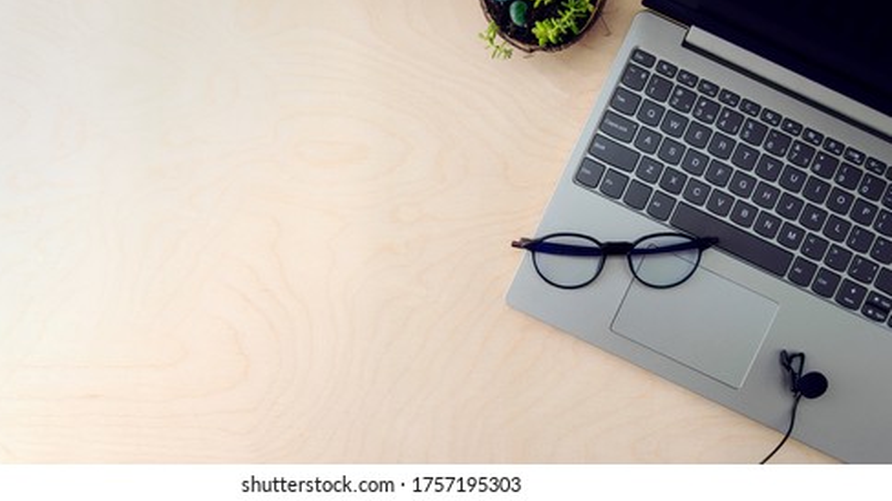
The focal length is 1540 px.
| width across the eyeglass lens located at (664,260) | 5 cm |
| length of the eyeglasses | 14 cm |
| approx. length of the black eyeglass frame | 14 cm |
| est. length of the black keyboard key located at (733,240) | 9 cm |
